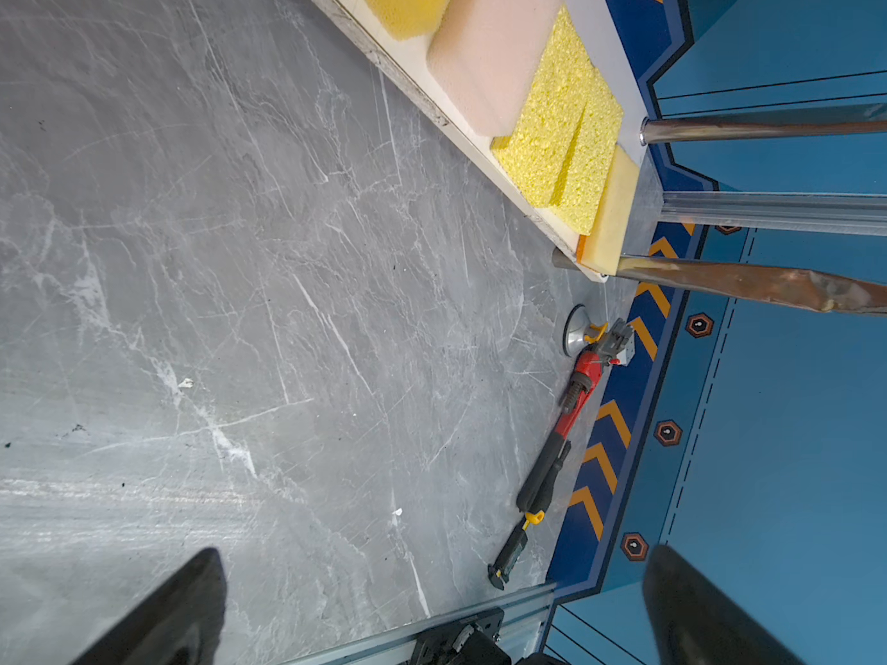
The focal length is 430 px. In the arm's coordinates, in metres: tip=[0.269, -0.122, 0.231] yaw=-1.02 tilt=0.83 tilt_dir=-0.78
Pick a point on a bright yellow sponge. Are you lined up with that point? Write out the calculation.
Bright yellow sponge: at (530, 152)
Going straight down, the gripper lands at: (136, 343)
Error right in the picture: about 0.255 m
Error up in the picture: about 0.100 m
Picture right, in the arm's axes = (cos(yaw), sin(yaw)) = (cos(-1.02), sin(-1.02)) = (0.523, -0.852)
Picture up, in the arm's axes = (-sin(yaw), cos(yaw)) = (0.852, 0.523)
Move = error right * picture right + error up * picture up = 0.255 * (0.523, -0.852) + 0.100 * (0.852, 0.523) = (0.219, -0.165) m
Goal = tip + move = (0.269, -0.122) + (0.219, -0.165) = (0.488, -0.287) m
Distance to move = sqrt(0.219^2 + (-0.165)^2) = 0.274 m
Lined up (within 0.02 m)? 0.274 >= 0.02, so no
